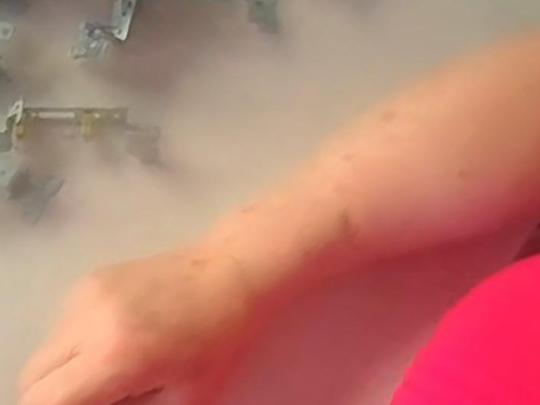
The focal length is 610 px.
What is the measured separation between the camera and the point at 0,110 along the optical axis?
347 millimetres

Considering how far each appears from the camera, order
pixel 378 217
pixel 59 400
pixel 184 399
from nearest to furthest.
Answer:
pixel 59 400 < pixel 184 399 < pixel 378 217

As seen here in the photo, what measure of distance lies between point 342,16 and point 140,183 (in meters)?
0.172

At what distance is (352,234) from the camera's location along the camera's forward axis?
0.330m

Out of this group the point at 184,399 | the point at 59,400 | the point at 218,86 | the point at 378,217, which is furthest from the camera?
the point at 218,86

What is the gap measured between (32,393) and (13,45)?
21.0 cm

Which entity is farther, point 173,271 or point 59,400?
point 173,271

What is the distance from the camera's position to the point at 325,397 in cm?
37.8

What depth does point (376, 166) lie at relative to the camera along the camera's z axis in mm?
335

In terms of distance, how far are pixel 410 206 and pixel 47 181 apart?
20.3 centimetres

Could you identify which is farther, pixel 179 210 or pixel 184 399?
pixel 179 210

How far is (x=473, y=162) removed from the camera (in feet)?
1.107

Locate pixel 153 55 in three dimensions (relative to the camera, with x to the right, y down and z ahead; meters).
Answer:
(-0.072, -0.091, 0.369)

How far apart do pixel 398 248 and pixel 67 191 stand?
191mm

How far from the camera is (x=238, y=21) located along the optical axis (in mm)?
388

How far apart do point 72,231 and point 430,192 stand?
0.200m

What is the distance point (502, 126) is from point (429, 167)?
4.5 centimetres

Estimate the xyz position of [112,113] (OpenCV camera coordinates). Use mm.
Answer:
(-94, -53, 353)

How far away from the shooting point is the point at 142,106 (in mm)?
358

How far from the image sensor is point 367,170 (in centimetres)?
33.4

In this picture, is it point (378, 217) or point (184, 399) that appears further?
point (378, 217)

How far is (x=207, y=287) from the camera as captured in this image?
0.992ft

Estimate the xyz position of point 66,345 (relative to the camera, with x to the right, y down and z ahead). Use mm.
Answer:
(-95, 67, 278)
